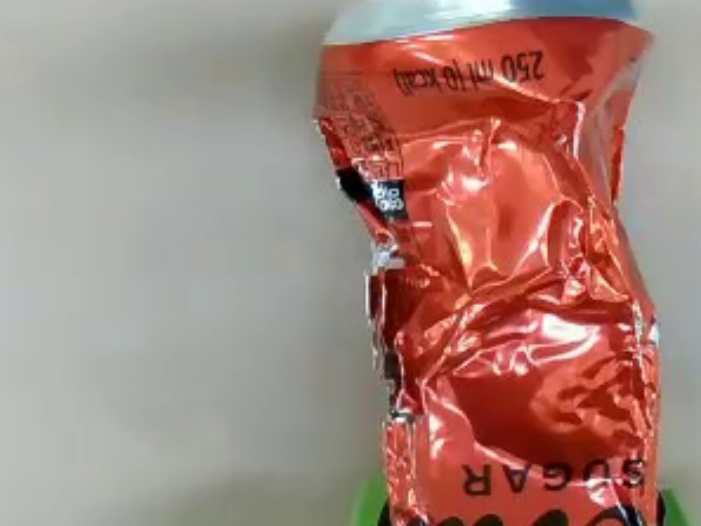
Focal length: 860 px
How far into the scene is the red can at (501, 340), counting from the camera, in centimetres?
11.3 cm
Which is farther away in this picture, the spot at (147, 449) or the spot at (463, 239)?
The spot at (147, 449)
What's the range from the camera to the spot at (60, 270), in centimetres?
15.6 cm
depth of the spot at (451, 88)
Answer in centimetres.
11.2 cm
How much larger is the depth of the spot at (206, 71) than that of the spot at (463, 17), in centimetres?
4.1 cm
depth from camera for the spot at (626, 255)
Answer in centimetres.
11.7 cm
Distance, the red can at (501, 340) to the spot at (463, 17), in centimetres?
4.4 cm
